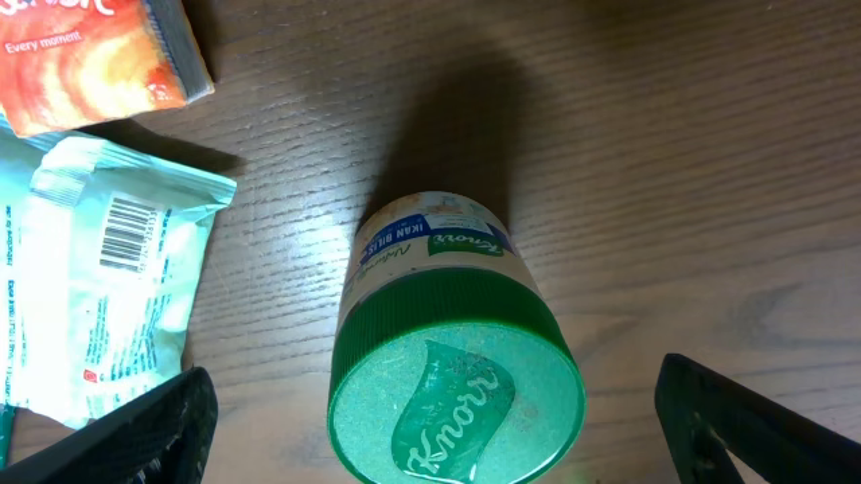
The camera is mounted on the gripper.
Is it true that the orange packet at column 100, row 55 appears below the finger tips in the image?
No

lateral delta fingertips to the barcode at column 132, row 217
Left by 9.7 cm

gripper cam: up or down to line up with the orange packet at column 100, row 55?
Up

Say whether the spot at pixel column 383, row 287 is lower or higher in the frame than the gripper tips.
Higher

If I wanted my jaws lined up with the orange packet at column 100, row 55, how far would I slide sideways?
Left by 8.7 cm

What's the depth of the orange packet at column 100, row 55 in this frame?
11.4 cm

